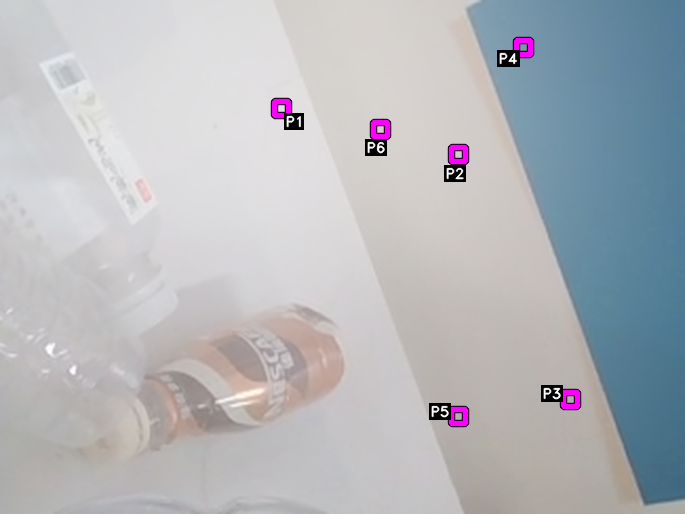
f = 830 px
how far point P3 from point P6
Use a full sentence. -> Between point P3 and point P6, the distance is 11 in.
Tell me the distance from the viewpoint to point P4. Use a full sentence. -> From the lens, point P4 is about 27 in away.
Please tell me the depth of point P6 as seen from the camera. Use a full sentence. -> In camera coordinates, point P6 has a depth of 29 in.
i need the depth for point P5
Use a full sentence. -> The depth of point P5 is 29 in.
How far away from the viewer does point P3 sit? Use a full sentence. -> Relative to the camera, point P3 sits at a depth of 27 in.
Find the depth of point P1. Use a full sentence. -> In this image, the depth of point P1 is roughly 26 in.
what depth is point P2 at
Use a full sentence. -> The depth of point P2 is 28 in.
